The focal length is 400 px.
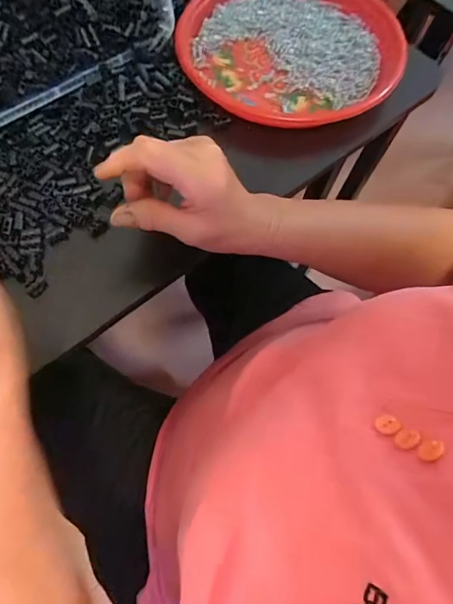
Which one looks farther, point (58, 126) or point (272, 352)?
point (58, 126)

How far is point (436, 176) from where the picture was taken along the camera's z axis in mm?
1527

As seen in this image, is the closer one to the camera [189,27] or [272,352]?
[272,352]

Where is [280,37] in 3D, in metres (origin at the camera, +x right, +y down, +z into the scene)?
(0.057, -0.305, 0.471)

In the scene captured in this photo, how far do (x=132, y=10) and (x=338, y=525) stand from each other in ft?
1.543

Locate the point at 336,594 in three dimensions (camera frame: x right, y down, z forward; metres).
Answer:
(0.042, 0.116, 0.168)

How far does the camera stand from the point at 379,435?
0.740 ft

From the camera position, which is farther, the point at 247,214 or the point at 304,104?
the point at 304,104

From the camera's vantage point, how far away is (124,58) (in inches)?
15.97

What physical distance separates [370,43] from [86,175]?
35.5 centimetres

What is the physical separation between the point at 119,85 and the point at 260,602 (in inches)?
17.04

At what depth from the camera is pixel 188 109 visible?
41.3 cm

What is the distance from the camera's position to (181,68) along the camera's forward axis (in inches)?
16.26

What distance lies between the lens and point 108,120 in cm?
39.2

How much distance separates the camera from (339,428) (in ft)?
0.777

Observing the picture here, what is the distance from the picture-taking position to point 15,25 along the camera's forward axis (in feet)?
1.170

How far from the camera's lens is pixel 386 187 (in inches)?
61.69

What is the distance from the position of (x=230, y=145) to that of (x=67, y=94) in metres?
0.174

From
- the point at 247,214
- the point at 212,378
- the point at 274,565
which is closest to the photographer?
the point at 274,565

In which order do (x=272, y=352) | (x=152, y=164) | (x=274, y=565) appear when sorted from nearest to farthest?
(x=274, y=565) < (x=152, y=164) < (x=272, y=352)

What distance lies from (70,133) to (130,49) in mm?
112

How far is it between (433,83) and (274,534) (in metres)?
0.471

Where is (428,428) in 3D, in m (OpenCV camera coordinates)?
(0.098, 0.062, 0.216)
